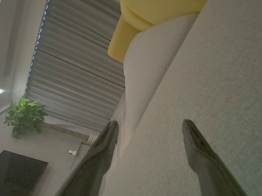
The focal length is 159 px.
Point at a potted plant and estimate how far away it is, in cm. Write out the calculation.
Position in the image: (24, 116)
Opposite edges: (17, 102), (35, 132)
Span in the image = √((35 - 17)² + (132 - 102)²) = 35 px
True span ≈ 66.0 cm
Distance = focal length · true span / span in the image = 159 · 66.0 / 35 = 299.8 cm
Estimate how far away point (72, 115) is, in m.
4.05
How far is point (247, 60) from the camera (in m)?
0.18
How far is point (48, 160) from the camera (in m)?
2.81
